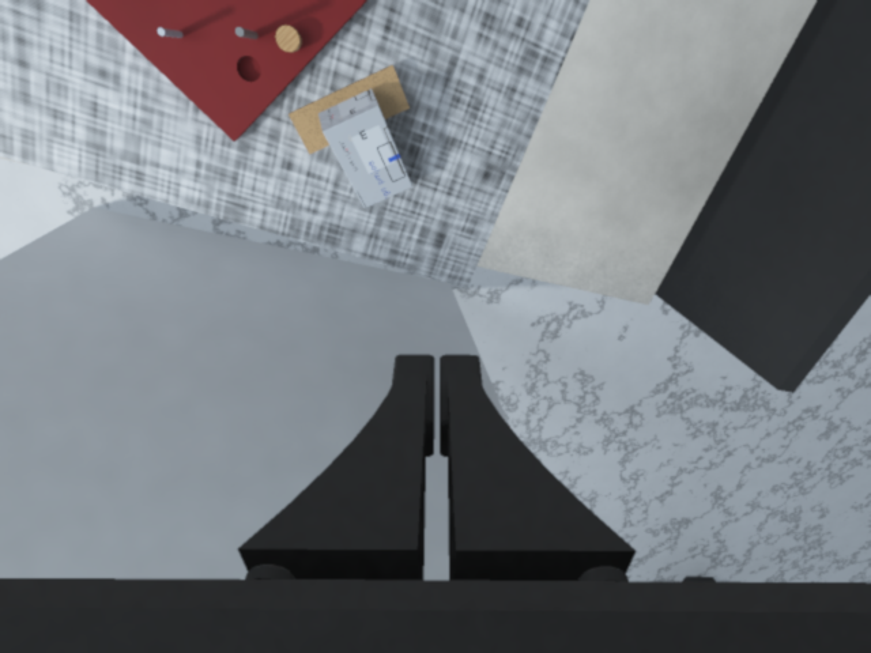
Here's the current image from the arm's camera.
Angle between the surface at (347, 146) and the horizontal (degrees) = 20
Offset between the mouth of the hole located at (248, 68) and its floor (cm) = 1.0
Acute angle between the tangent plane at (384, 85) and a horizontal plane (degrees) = 0
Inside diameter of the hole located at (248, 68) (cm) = 1.7
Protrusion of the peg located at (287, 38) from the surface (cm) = 1.5
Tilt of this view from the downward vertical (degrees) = 31
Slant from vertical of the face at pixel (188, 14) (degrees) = 90
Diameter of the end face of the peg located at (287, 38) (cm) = 1.6
